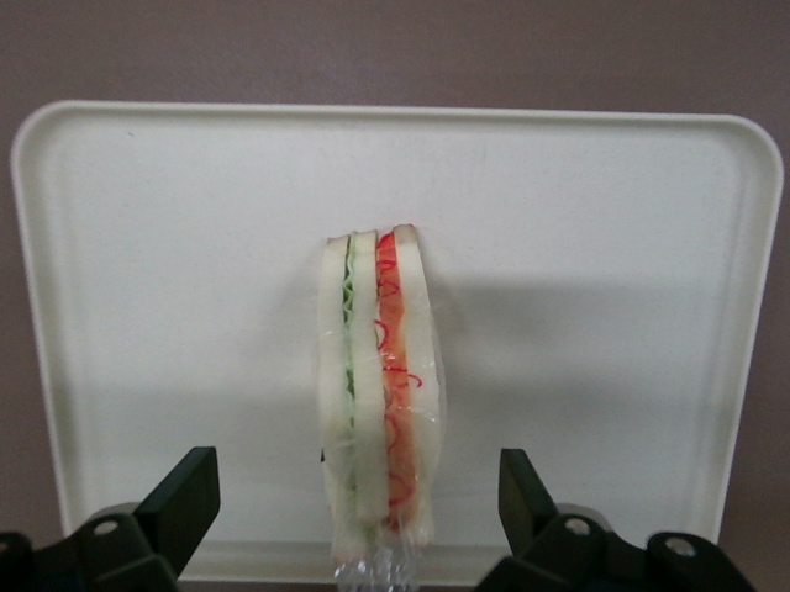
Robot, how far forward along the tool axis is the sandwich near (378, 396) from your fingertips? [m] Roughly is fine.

~0.03 meters

